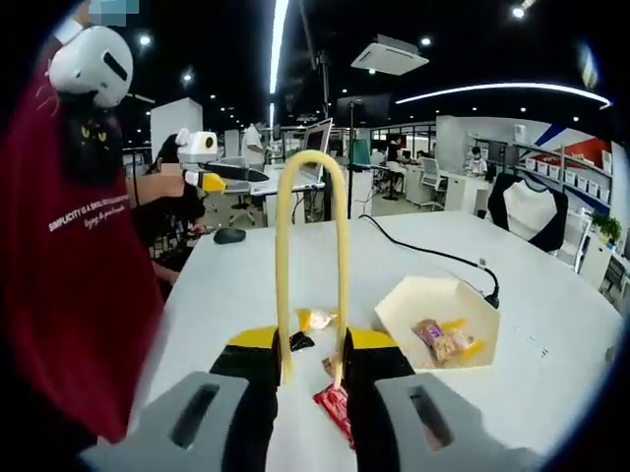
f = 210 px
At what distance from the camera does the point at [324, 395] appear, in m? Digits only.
0.17
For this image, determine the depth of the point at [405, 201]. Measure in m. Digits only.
4.03
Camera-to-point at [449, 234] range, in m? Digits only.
0.59
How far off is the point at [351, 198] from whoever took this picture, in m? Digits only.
1.99
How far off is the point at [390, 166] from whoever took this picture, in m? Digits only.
3.91
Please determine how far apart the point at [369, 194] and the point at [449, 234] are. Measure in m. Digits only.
1.48
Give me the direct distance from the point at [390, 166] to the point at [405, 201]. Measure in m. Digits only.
0.79
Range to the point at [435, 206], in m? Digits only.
3.41
